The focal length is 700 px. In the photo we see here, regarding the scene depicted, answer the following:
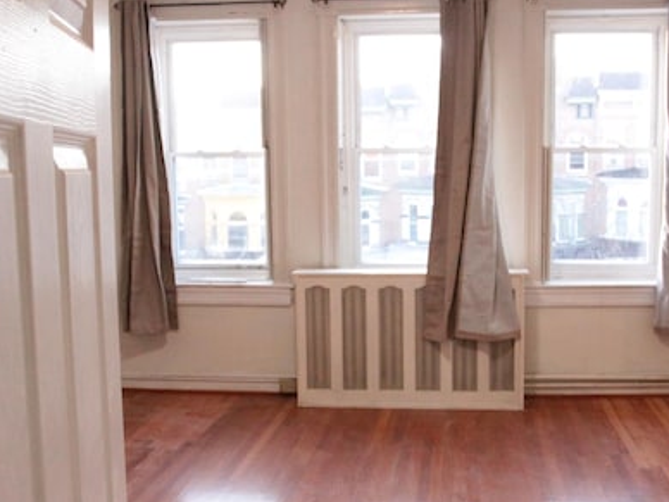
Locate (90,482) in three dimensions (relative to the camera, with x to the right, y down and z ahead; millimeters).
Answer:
(-307, 292, 910)

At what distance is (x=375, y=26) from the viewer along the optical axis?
4054mm

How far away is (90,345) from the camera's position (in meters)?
0.93

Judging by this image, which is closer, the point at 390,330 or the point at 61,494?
the point at 61,494

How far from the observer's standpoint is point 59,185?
0.83 m

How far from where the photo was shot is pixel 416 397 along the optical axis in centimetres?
392

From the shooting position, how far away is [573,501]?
274cm

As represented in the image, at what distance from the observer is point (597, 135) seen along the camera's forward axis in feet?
13.0

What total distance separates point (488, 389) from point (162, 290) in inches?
77.0

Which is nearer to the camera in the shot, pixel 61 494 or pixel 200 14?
pixel 61 494

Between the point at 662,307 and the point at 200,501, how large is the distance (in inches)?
104

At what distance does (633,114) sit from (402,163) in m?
1.36

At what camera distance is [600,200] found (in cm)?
401

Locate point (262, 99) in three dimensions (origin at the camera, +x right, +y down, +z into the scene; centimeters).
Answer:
(-41, -89, 415)

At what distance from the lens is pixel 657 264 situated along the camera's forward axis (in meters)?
3.90

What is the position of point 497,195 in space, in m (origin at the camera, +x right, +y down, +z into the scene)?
(0.93, -0.32, 3.96)

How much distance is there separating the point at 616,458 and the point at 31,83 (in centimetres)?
309

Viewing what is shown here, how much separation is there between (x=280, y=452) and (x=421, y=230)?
1.55 meters

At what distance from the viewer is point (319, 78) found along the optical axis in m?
4.07

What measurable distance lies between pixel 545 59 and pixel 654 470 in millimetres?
2257
